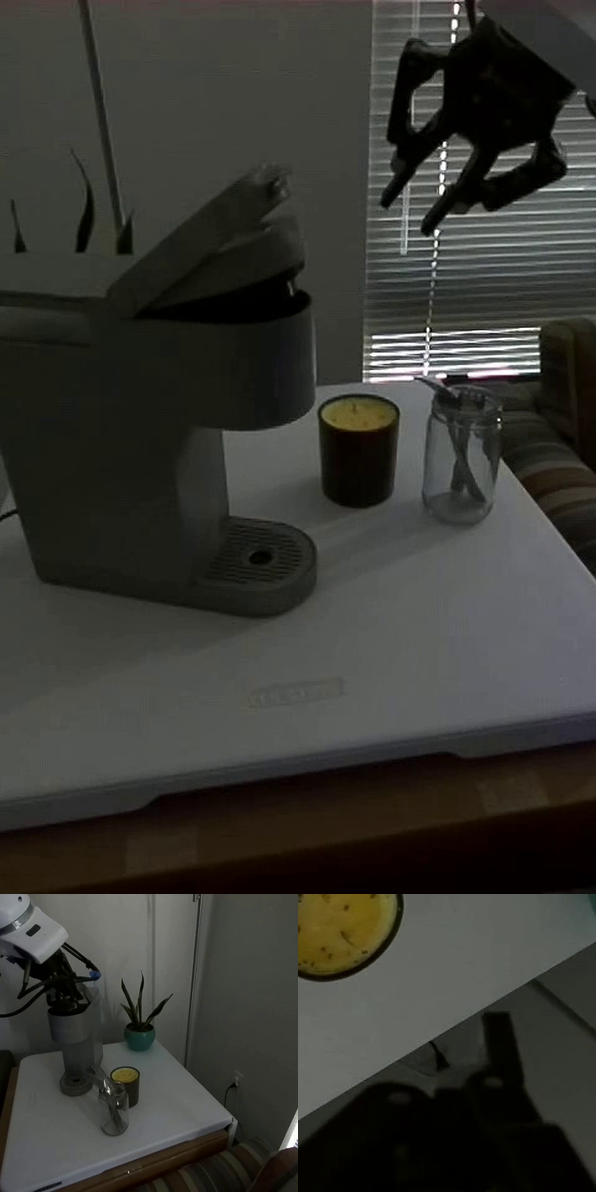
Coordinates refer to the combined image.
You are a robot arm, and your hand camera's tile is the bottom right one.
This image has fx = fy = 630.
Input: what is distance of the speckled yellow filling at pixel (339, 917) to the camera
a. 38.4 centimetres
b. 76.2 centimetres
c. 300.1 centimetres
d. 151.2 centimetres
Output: a
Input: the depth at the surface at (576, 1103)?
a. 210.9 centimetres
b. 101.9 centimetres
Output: b
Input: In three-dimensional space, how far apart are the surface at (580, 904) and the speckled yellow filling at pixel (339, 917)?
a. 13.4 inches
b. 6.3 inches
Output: a
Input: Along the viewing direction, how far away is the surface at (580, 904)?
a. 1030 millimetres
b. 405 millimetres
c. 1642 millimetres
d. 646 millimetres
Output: d
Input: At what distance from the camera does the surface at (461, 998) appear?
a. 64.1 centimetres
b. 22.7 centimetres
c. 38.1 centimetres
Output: a
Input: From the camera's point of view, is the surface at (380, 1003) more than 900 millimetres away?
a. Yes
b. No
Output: b
